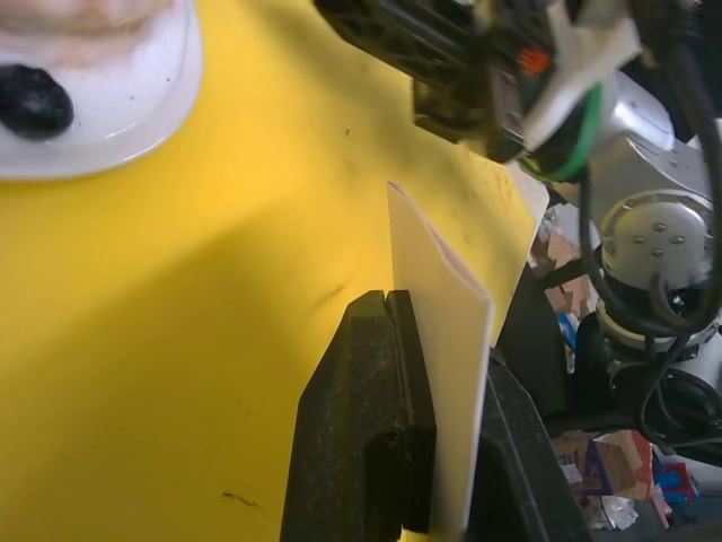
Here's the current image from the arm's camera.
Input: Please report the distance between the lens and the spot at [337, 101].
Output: roughly 8.8 inches
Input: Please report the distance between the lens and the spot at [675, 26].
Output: roughly 4.7 inches
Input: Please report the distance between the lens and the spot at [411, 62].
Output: roughly 6.6 inches
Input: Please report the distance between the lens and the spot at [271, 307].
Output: roughly 5.8 inches
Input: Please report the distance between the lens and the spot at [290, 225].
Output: roughly 6.6 inches
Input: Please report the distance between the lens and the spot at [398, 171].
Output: roughly 9.7 inches
